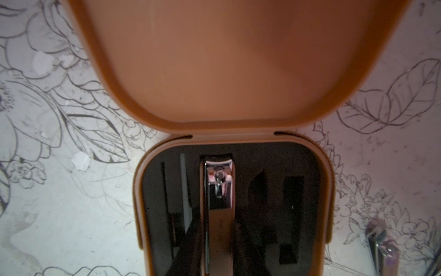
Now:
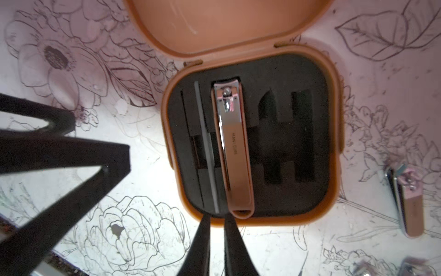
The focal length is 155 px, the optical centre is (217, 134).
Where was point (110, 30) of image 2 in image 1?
[68, 68]
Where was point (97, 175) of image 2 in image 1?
moved
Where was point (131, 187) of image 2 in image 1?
[91, 256]
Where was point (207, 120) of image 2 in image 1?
[192, 194]
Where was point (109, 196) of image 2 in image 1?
[59, 268]
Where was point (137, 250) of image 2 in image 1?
out of view
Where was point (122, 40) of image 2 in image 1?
[85, 82]
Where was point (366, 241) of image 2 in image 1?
out of view
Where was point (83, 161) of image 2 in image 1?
moved
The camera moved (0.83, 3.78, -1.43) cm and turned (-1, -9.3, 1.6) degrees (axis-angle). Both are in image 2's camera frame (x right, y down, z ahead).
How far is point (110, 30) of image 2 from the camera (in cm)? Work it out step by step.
Same point in image 1: (68, 68)
Lens distortion: small, but non-square pixels can throw off triangulation
Depth ~ 11.7 cm
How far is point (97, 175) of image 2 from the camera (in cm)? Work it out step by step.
Same point in image 1: it moved, so can't triangulate
Depth ~ 7.2 cm
